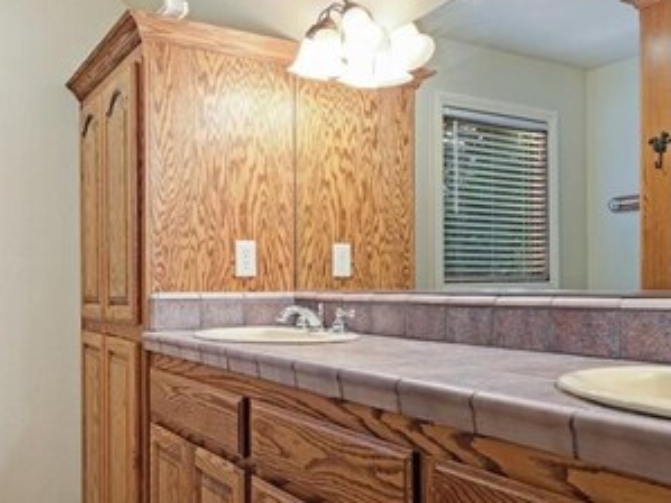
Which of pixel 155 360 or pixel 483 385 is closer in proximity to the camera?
pixel 483 385

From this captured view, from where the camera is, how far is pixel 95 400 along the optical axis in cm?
242

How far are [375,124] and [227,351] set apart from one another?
42.8 inches

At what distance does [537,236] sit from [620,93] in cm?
35

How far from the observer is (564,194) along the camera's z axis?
5.10 feet

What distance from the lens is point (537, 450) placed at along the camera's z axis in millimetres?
759

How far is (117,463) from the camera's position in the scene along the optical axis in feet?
7.02

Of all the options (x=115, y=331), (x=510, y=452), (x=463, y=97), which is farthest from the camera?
(x=115, y=331)

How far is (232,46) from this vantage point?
2.22m

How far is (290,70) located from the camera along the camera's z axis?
7.45 feet

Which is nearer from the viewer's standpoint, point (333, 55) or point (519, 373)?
point (519, 373)

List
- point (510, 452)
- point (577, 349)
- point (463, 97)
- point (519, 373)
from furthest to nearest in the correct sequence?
point (463, 97) → point (577, 349) → point (519, 373) → point (510, 452)

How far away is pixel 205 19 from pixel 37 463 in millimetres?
1844

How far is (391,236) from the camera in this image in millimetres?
2144

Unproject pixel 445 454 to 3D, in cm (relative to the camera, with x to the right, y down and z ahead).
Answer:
(15, 27, 89)

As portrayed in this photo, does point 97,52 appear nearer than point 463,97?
No

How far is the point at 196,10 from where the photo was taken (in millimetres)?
2507

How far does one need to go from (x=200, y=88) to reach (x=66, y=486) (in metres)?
1.68

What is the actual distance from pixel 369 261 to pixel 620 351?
1039 mm

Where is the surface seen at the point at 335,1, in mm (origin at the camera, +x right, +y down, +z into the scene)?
(-6, -797, 2217)

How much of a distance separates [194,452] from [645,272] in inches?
42.1

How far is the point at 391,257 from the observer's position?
83.6 inches

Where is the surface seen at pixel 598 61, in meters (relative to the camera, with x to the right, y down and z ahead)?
(0.55, -0.39, 1.47)
